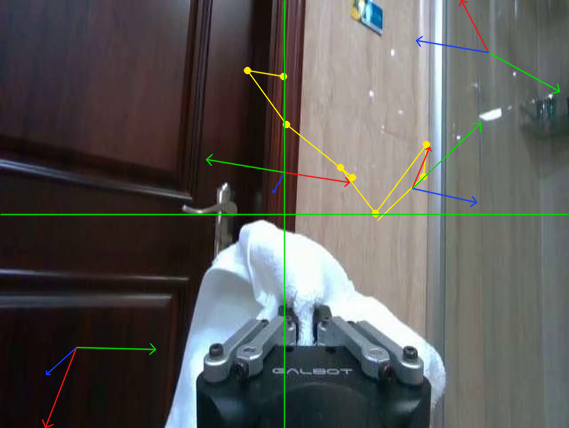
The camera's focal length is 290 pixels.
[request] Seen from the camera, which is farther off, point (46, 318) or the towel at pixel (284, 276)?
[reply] Point (46, 318) sits farther back.
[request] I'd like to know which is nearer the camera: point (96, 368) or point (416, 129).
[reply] Should be point (96, 368).
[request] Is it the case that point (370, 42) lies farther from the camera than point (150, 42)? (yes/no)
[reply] yes
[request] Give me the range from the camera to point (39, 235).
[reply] The camera is 53.6 centimetres from point (39, 235).
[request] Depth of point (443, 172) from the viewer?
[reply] 91.5 centimetres or so.
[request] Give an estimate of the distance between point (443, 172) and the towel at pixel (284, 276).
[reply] Looks like 87.6 centimetres.
